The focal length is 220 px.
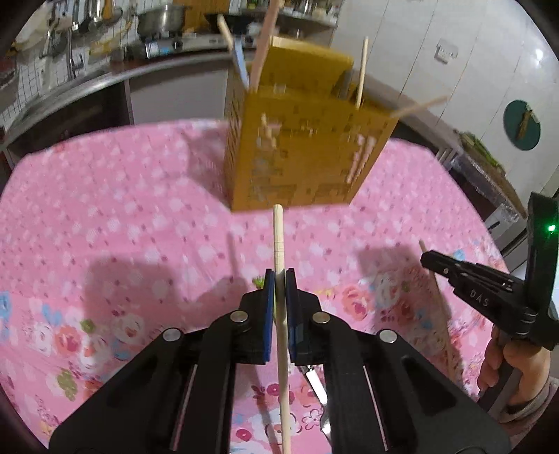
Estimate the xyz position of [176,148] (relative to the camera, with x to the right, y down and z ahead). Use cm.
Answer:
(-14.1, -10.3, 26.2)

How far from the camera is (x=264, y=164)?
0.597 ft

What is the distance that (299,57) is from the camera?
169 mm

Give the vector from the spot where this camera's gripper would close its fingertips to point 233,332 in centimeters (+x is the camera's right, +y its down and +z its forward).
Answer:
(-1.6, 0.5, -6.0)

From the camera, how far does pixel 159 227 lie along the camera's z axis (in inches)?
7.35

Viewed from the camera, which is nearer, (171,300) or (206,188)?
(171,300)

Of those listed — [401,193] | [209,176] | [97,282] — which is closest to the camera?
[97,282]

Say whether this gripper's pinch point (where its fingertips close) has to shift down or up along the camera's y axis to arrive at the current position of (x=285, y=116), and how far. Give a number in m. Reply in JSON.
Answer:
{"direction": "up", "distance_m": 0.114}

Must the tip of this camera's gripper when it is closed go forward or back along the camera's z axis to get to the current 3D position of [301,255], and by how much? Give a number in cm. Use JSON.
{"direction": "forward", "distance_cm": 7.5}

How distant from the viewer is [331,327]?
7.1cm

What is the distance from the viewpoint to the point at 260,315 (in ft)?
0.268

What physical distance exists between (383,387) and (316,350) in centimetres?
2.8

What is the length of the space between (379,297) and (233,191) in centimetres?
18.0

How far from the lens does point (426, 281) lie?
21.8 cm

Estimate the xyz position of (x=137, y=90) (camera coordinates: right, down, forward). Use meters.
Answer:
(-0.588, -0.546, 0.624)

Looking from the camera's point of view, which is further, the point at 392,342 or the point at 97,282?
the point at 97,282

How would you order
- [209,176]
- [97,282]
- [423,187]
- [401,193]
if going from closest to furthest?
[97,282]
[209,176]
[401,193]
[423,187]

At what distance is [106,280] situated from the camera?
0.141 metres

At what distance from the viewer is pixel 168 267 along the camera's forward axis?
16.7 centimetres

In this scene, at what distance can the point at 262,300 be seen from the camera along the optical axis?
9.1 centimetres

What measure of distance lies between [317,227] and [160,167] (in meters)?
0.203

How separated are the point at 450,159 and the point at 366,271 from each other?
37.30 inches

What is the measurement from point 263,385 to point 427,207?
1.205ft

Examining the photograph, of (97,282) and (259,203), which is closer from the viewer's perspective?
(97,282)

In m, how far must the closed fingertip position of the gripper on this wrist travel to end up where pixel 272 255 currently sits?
0.068

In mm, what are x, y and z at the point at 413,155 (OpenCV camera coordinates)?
(329, -164, 438)

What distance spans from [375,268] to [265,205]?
0.137 meters
